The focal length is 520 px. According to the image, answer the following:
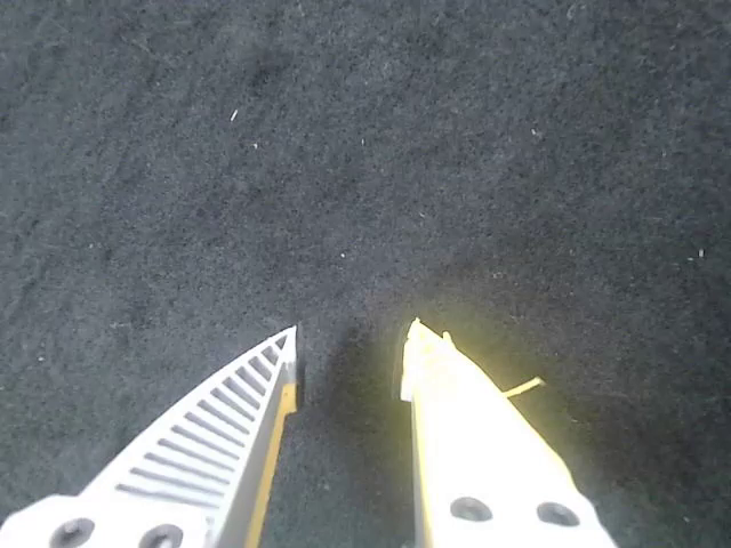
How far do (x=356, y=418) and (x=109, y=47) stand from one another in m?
0.127

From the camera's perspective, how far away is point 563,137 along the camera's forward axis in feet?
0.432

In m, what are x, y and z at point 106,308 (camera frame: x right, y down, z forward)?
(-0.068, 0.012, 0.145)

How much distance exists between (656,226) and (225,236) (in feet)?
0.359

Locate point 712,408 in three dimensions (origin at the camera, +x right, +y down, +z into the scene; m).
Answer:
(0.084, 0.033, 0.121)

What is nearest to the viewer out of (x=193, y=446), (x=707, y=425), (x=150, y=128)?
(x=193, y=446)

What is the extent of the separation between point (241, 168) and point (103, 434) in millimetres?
81

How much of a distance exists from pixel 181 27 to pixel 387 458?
0.431 feet

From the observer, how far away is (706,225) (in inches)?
4.93

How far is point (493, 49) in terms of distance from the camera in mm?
136

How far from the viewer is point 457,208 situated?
0.438ft

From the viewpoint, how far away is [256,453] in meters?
0.090

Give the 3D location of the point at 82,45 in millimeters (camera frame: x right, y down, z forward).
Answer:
(-80, -66, 154)

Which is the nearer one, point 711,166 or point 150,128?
point 711,166

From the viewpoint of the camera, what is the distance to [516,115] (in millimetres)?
134

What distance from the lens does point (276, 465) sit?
0.440 ft

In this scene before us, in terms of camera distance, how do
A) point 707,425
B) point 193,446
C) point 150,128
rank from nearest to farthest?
point 193,446 < point 707,425 < point 150,128

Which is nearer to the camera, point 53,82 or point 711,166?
point 711,166

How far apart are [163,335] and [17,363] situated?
0.044 metres

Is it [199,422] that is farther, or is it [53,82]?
[53,82]

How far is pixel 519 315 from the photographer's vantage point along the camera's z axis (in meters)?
0.129

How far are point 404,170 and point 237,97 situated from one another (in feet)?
0.169

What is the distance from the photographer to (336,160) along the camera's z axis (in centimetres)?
13.9
